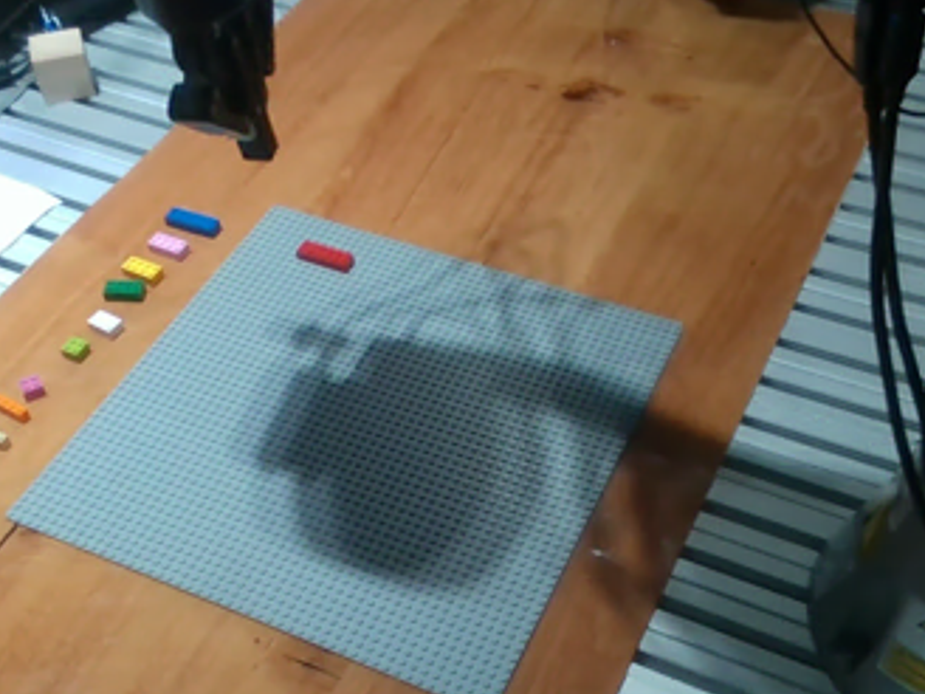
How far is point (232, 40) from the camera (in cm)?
75.3
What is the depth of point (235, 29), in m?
0.771
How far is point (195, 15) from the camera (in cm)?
71.9
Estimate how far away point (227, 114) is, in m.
0.772
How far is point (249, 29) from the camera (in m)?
0.775
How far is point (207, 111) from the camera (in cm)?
74.6
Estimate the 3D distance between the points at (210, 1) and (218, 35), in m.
0.038
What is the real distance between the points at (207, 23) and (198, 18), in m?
0.006
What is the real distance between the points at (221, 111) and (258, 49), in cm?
5.5
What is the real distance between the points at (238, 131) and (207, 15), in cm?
8.4
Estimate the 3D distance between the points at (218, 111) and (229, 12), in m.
0.060
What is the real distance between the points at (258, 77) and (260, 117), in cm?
3.1
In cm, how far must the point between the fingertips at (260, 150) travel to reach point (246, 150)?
2.5
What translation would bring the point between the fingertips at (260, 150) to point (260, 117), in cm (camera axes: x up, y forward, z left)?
1.8, -2.0, -0.2
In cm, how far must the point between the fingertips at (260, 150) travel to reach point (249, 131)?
3.6
